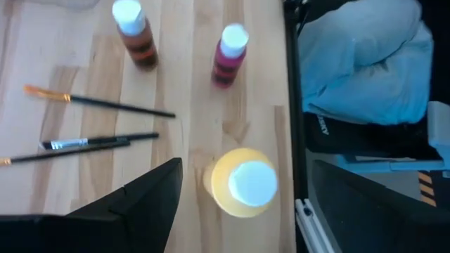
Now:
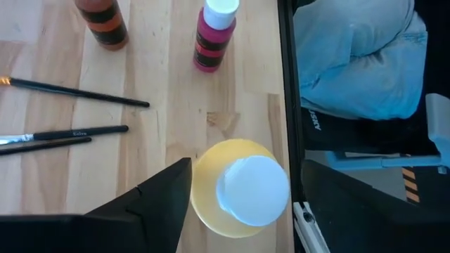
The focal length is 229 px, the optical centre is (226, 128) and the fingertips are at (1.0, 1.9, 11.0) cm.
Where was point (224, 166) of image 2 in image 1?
[234, 167]
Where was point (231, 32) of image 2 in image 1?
[243, 59]
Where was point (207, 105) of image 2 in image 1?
[222, 116]
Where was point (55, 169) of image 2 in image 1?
[103, 166]
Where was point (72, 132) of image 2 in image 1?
[115, 137]
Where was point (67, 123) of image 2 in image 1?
[111, 130]
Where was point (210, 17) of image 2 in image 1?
[225, 48]
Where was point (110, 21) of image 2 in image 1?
[147, 51]
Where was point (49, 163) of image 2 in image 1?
[98, 161]
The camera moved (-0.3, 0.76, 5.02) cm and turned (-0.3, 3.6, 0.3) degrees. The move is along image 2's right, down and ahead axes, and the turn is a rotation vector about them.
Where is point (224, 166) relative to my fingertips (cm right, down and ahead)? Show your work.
Same point in image 1: (234, 167)
Lens distortion: small
Without the rotation = (234, 167) rotated by (0.3, -3.6, -0.3) degrees = (220, 166)
Shift in x = 220 − 224 = -4 px, too small to triangulate
Depth ≈ 10.8 cm
Right of the camera = (x − centre x) × depth ÷ focal length = (224 − 226) × 10.8 ÷ 229 = -0.1 cm
Down from the camera = (y − centre y) × depth ÷ focal length = (166 − 128) × 10.8 ÷ 229 = 1.8 cm
From the fingertips = (right, down, depth) − fingertips = (-0.1, 1.8, 10.8) − (1.0, 1.9, 11.0) = (-1.1, -0.1, -0.2) cm
Would closing now pinch that exact spot? yes
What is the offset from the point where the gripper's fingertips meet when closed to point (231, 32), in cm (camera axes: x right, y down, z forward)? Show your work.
Same point in image 1: (243, 59)
Lens distortion: small
Without the rotation = (243, 59) rotated by (0.3, -3.6, -0.3) degrees = (228, 58)
Shift in y = 58 − 32 = 26 px
Pixels from centre = 58 − 128 = -70 px
Depth = (focal length × move down − pixels from centre × move ahead) ÷ shift = (229 × 0.76 − (-70) × 5.02) ÷ 26 = (174.04 − (-351.4)) ÷ 26 = 525.44 ÷ 26 = 20.2 cm
Right of the camera = (x − centre x) × depth ÷ focal length = (231 − 226) × 20.2 ÷ 229 = 0.4 cm
Down from the camera = (y − centre y) × depth ÷ focal length = (32 − 128) × 20.2 ÷ 229 = -8.5 cm
From the fingertips = (right, down, depth) − fingertips = (0.4, -8.5, 20.2) − (1.0, 1.9, 11.0) = (-0.6, -10.4, 9.2) cm
Would closing now pinch that exact spot? no
